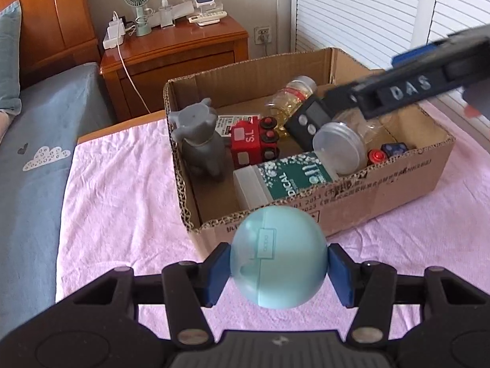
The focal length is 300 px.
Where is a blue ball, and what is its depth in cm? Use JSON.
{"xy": [278, 256], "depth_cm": 12.9}
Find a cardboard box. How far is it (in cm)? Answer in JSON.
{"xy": [399, 183], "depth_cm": 24.7}
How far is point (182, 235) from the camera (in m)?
0.272
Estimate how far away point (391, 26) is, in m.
0.712
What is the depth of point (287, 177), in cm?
24.5
